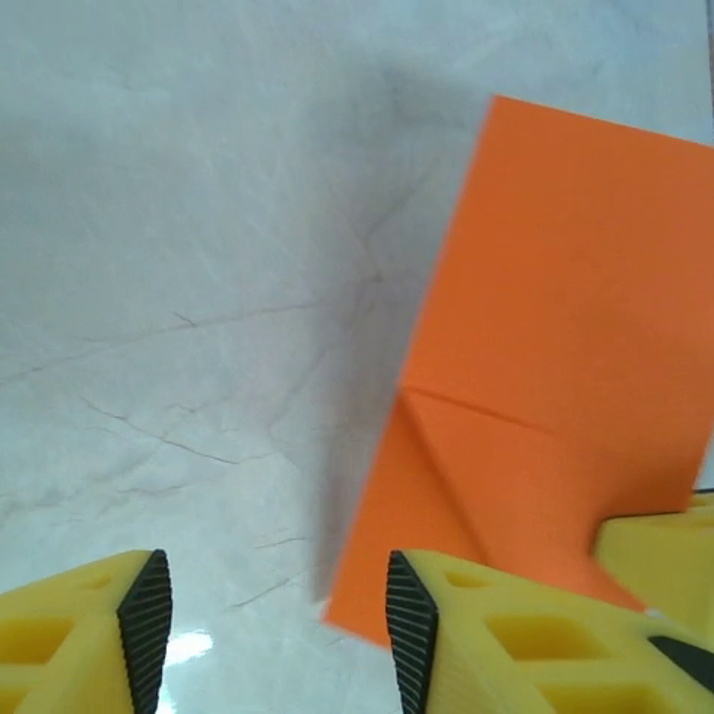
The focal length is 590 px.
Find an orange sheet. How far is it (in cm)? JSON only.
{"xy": [580, 333], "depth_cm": 18.4}
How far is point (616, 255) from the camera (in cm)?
18.2
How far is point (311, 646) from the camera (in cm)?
22.2
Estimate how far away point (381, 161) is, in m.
0.26
